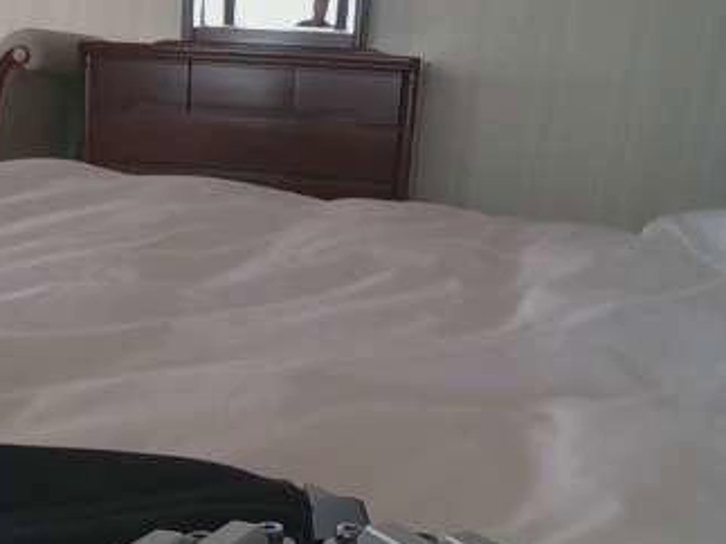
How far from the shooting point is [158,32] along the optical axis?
11.189ft

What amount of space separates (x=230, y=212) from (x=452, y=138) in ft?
7.643

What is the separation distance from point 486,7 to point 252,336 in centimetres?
285.4

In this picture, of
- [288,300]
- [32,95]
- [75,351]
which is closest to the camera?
[75,351]

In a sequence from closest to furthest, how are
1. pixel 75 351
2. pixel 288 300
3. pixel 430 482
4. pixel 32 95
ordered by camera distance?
pixel 430 482 → pixel 75 351 → pixel 288 300 → pixel 32 95

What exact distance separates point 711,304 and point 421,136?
262.5cm

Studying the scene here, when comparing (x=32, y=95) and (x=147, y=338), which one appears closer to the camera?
(x=147, y=338)

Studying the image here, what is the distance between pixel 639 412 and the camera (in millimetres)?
557

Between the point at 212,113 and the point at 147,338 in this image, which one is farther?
the point at 212,113

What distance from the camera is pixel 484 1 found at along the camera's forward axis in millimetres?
3259

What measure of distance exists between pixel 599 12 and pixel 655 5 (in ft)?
0.600

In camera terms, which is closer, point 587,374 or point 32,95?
point 587,374

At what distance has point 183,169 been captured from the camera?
3010 millimetres

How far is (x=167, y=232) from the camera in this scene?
3.152 ft

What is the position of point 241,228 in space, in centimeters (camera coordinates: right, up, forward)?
(-14.7, 5.2, 104.9)

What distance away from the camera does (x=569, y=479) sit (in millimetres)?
463

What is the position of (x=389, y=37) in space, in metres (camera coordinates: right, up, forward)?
(0.089, 0.863, 3.320)

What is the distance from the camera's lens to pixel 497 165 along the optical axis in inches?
132.58

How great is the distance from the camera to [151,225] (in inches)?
38.82

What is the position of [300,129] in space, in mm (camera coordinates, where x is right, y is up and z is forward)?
(-214, 469, 2930)

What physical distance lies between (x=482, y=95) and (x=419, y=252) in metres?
2.457

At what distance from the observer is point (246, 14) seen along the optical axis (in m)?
3.323

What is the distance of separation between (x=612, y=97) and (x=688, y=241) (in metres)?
2.147
